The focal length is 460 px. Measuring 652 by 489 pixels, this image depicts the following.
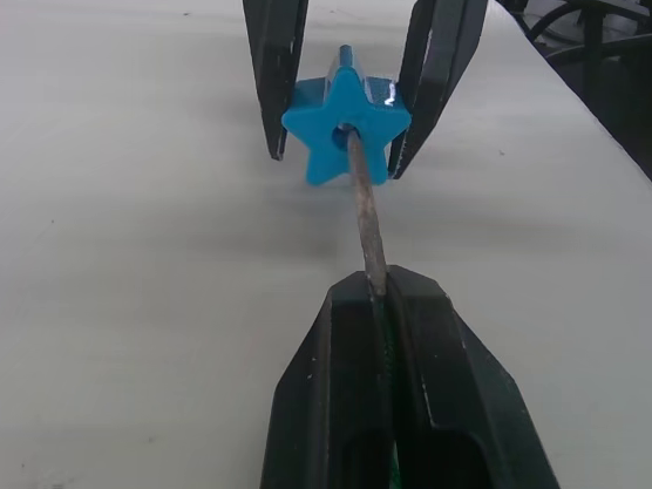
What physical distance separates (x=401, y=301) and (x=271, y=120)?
2.74 inches

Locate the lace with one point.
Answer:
(365, 215)

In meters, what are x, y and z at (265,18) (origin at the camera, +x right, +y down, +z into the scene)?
(-0.015, -0.055, 0.111)

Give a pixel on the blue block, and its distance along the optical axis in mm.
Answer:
(345,127), 120 mm

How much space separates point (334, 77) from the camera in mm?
113

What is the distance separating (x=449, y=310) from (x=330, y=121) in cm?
6.4

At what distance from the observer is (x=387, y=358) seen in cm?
7.0

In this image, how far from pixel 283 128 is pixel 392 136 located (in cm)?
2.9

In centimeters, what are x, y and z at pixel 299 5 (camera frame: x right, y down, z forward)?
(-0.6, -5.8, 11.1)

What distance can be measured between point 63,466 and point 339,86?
0.100m

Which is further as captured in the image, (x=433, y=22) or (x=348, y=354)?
(x=433, y=22)

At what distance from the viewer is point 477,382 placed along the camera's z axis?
0.062 meters

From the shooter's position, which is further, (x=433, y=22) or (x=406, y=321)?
(x=433, y=22)

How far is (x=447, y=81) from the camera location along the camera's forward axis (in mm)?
116

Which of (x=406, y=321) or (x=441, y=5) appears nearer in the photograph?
(x=406, y=321)

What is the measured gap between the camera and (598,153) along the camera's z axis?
0.575 feet

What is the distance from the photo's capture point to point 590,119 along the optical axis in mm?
196

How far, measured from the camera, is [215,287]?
0.117m

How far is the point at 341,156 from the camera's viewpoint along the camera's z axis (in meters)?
0.123
